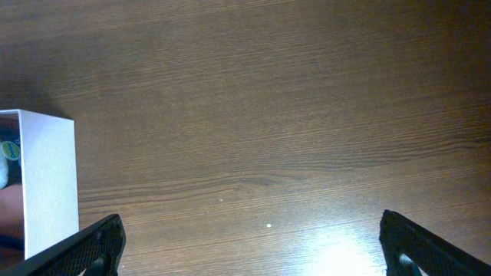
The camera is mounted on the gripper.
distance left right from fingers to the box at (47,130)? No need to be exact. Use a full sentence.
=> The off-center distance of the box from the gripper centerline is 25 centimetres left.
How much reach is still needed along the approach axis to get level with the box? No need to be exact. Use a full sentence.
=> Measured along the approach axis, the fingertips are short of the box by 21 centimetres.
